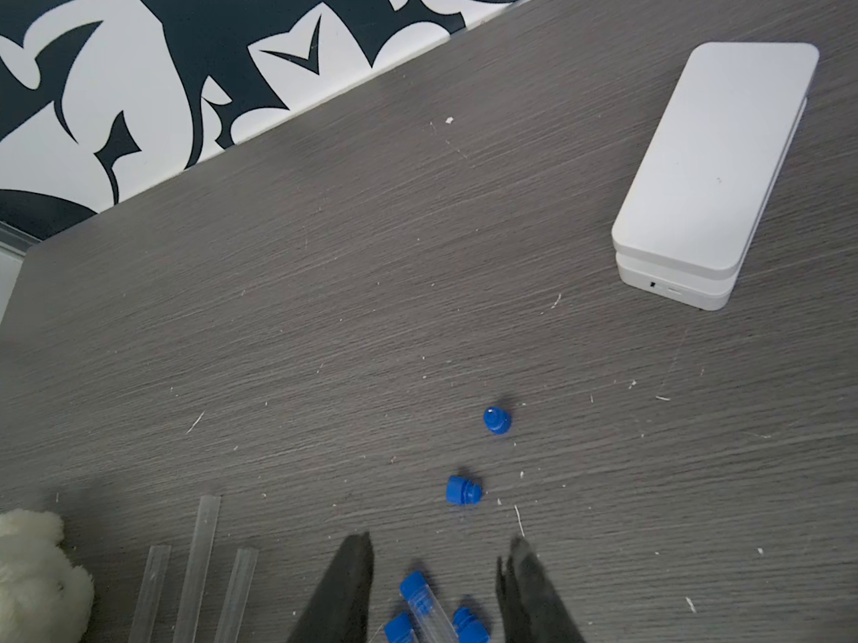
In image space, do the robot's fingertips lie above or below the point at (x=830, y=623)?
Above.

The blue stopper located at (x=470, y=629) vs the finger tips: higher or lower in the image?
Lower.

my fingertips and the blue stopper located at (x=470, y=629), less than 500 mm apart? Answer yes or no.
Yes.

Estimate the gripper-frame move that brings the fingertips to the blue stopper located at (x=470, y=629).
Right 10 mm; down 183 mm; forward 89 mm.

